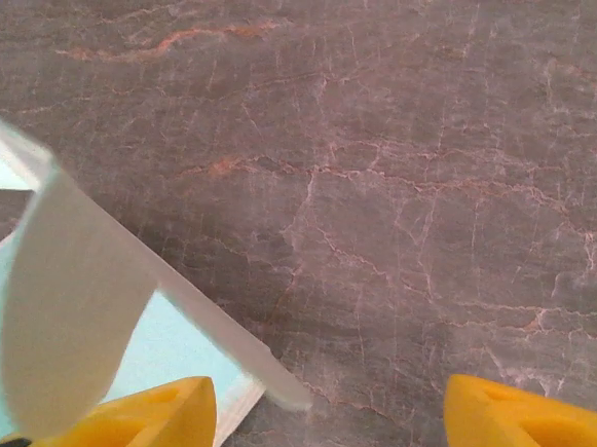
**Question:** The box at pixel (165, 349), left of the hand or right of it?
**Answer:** left

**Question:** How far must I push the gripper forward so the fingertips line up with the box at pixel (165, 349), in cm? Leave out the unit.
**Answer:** 9.5

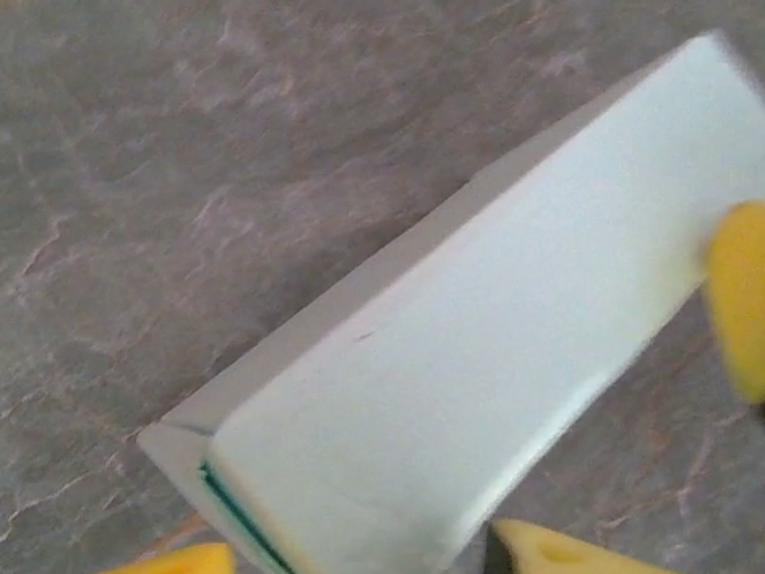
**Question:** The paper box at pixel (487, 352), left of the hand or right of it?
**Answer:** right

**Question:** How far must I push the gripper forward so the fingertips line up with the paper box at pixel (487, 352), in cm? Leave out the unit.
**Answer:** 2.9

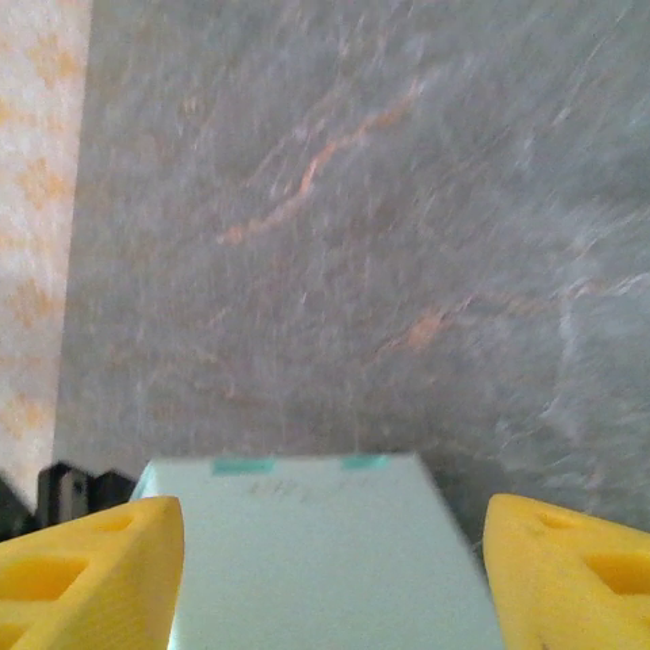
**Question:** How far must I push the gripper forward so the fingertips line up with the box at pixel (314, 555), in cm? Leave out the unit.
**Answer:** 2.9

